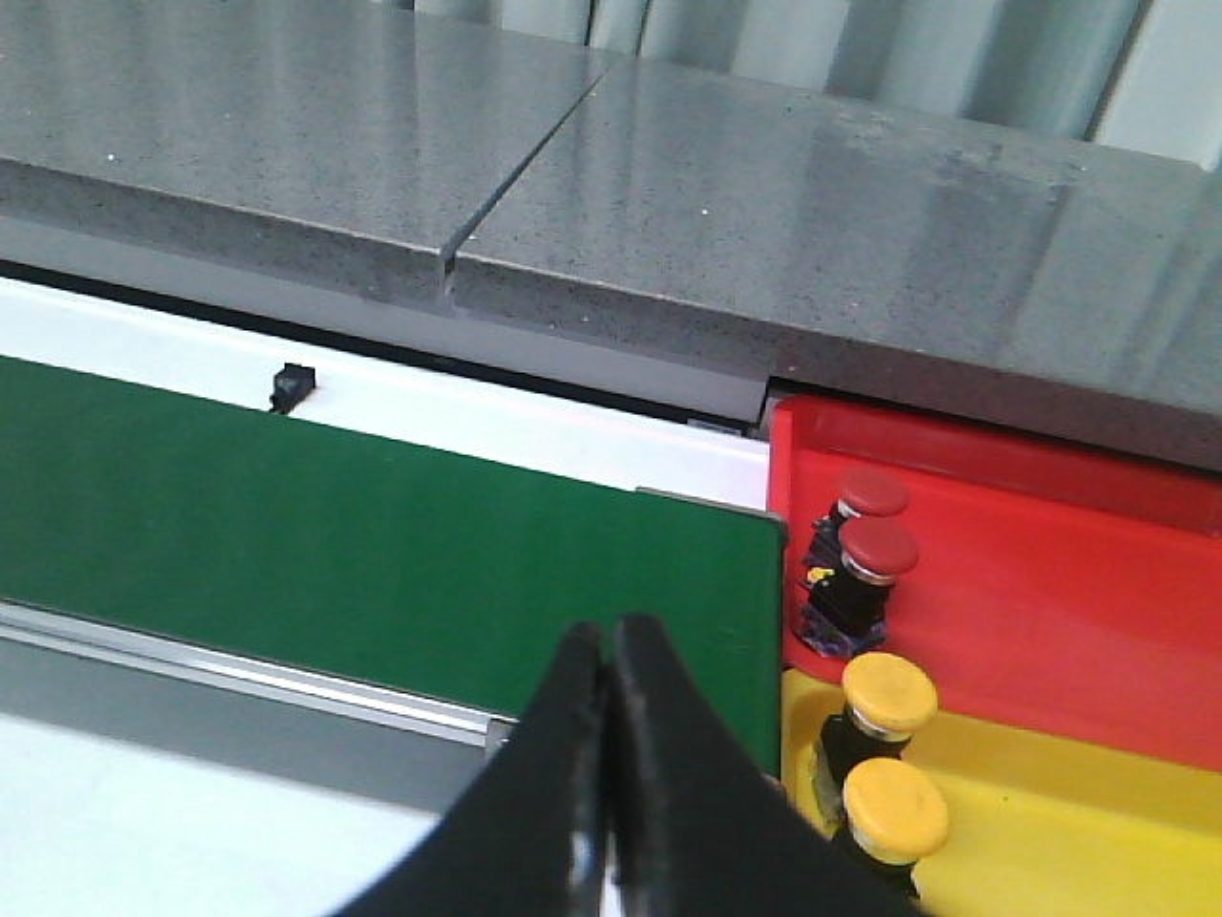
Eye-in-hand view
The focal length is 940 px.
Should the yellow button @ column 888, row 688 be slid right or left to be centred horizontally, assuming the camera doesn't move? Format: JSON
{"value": "left"}

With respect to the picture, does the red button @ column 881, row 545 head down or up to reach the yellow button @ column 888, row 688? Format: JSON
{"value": "down"}

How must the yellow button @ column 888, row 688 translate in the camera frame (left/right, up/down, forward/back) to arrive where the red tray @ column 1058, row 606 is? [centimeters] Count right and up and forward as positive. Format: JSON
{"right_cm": 14.6, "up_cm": 0.3, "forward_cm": 16.4}

